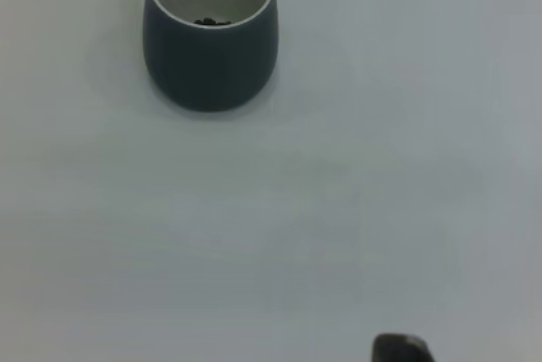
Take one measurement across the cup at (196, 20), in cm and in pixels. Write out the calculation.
Real span ≈ 8.6 cm
Edges: (143, 20), (277, 20)
Apparent span = 277 − 143 = 134 px
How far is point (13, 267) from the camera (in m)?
0.488
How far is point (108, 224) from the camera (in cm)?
50.1
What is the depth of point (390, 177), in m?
0.518
